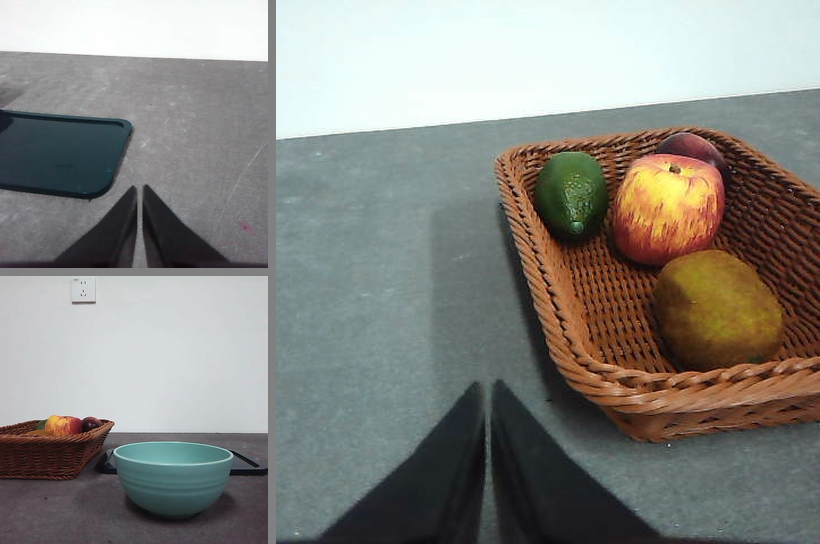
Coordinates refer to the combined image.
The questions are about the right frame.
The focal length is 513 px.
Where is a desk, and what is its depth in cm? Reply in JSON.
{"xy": [310, 341], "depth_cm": 33.0}
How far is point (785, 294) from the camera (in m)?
0.323
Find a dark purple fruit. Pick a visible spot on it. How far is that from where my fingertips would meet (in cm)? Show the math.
Where the fingertips would meet: at (492, 396), depth ≈ 12.3 cm
Dark purple fruit: at (692, 144), depth ≈ 38.3 cm
Forward = object depth - fingertip depth = 38.3 - 12.3 = 26.0 cm
Right of the fingertips ≈ 15.0 cm
Down from the fingertips ≈ -12.5 cm
Total distance = sqrt(forward^2 + right^2 + down^2) = sqrt(26.0^2 + 15.0^2 + (-12.5)^2) = 32.5 cm
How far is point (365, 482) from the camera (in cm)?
24.1
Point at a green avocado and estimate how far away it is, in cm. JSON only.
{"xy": [571, 193], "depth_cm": 36.5}
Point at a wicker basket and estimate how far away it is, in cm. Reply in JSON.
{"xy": [683, 391], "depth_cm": 19.9}
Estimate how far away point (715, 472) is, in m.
0.234
